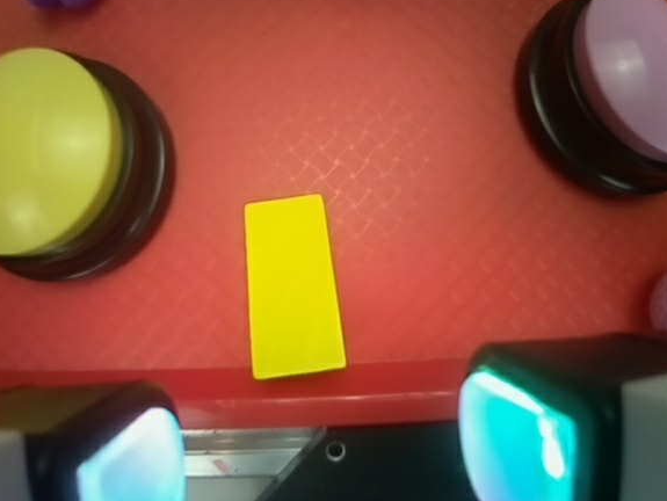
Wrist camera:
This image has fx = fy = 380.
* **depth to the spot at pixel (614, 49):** 120 mm.
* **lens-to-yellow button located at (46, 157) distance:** 112 mm.
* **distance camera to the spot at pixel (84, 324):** 138 mm.
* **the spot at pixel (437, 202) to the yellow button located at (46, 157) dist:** 133 mm.
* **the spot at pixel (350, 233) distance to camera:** 144 mm.
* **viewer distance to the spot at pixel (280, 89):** 148 mm.
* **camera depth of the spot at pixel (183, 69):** 148 mm.
